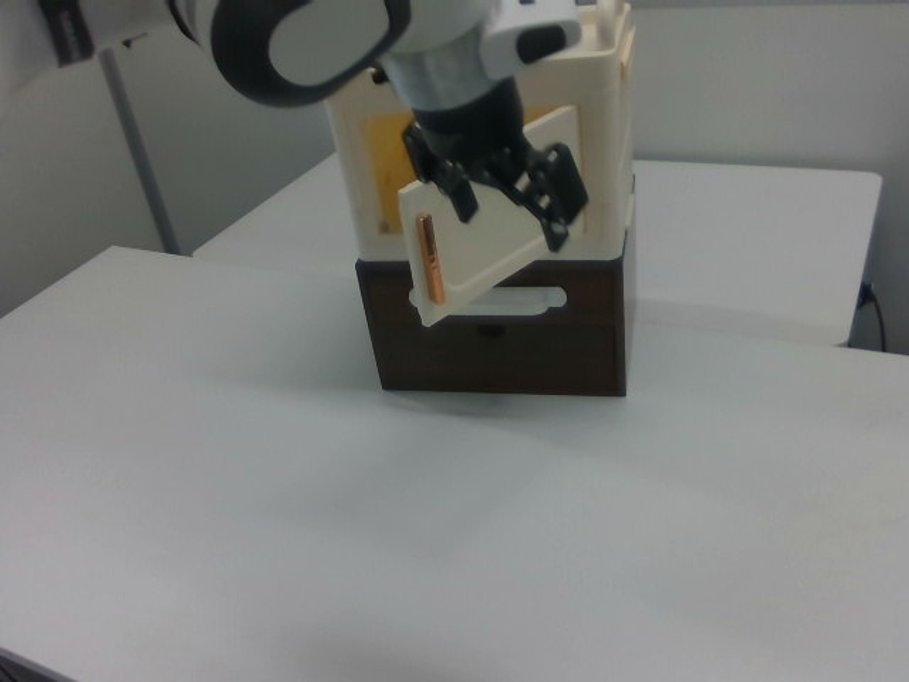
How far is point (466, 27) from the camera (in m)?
0.527
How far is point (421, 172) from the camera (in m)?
0.709
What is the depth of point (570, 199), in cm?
64.6
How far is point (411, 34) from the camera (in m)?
0.520
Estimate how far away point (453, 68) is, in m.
0.540
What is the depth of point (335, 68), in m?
0.484
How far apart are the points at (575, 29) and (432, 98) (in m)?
0.101
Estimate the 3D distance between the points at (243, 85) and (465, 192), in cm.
27.2
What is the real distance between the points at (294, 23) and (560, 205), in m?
0.247
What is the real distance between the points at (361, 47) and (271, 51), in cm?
5.1
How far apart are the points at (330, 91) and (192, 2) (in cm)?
8.9
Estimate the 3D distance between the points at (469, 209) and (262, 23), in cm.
31.1
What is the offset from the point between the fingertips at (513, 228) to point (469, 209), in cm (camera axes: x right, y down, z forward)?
-3.7, -1.8, 1.6
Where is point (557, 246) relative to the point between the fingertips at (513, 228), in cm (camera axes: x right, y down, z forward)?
3.3, 1.9, -3.2
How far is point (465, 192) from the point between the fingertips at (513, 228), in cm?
5.1
